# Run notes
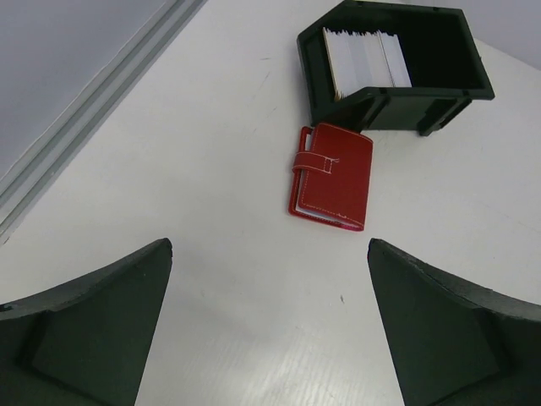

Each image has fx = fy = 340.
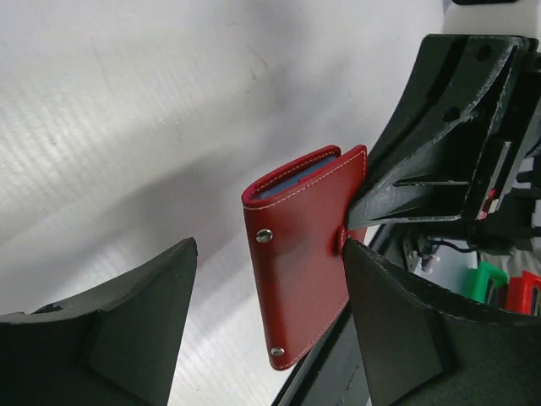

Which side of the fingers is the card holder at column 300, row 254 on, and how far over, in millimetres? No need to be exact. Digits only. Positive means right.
+16
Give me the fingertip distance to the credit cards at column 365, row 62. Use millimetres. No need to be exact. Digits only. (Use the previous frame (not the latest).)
275
